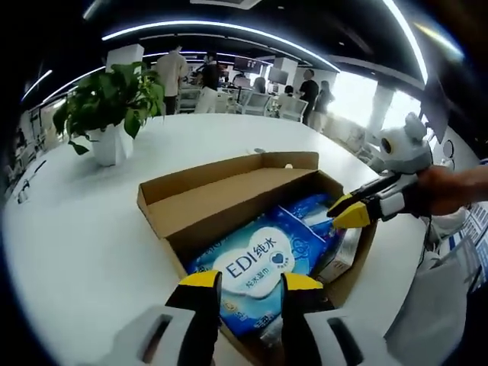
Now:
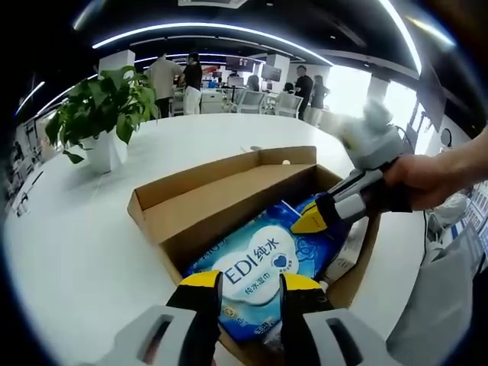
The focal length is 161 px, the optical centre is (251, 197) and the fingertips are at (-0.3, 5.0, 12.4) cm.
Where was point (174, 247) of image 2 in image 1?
[180, 241]
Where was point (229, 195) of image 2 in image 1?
[233, 195]
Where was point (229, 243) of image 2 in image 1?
[230, 241]
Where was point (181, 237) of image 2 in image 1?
[186, 232]
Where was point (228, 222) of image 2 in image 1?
[231, 220]
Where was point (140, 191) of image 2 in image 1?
[146, 185]
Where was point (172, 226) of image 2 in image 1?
[177, 222]
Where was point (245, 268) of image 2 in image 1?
[245, 263]
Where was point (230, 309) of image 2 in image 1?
[231, 303]
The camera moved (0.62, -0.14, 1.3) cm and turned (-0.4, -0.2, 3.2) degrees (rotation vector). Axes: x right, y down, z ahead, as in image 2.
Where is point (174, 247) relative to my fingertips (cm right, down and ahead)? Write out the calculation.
In image 1: (180, 241)
Lens distortion: too large to triangulate
Estimated depth: about 13.6 cm
Right of the camera: about -7.3 cm
Down from the camera: about 4.7 cm
From the fingertips = (right, down, depth) - fingertips = (-7.3, 4.7, 13.6) - (-0.3, 5.0, 12.4) = (-7.0, -0.3, 1.2) cm
Would closing now pinch that exact spot? no
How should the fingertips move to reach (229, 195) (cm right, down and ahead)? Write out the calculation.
In image 1: (233, 195)
Lens distortion: small
With the camera's turn undone = (233, 195) rotated by (0.4, 0.2, -3.2) degrees = (233, 195)
Disparity in x = 233 - 229 = 4 px, too small to triangulate
Estimated depth: about 20.7 cm
Right of the camera = (x - centre x) * depth / focal length = (229 - 251) * 20.7 / 161 = -2.8 cm
Down from the camera = (y - centre y) * depth / focal length = (195 - 197) * 20.7 / 161 = -0.3 cm
From the fingertips = (right, down, depth) - fingertips = (-2.8, -0.3, 20.7) - (-0.3, 5.0, 12.4) = (-2.5, -5.3, 8.3) cm
Would closing now pinch that exact spot? no
